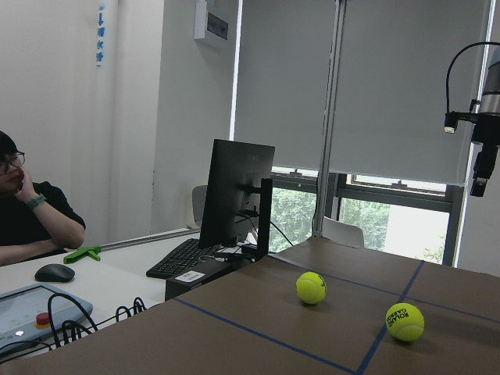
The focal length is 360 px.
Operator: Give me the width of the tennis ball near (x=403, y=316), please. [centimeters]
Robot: Maybe 6.5cm.
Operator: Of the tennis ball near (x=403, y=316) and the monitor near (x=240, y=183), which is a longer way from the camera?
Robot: The monitor is more distant.
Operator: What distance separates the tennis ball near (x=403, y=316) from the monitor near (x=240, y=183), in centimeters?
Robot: Roughly 67.3cm.
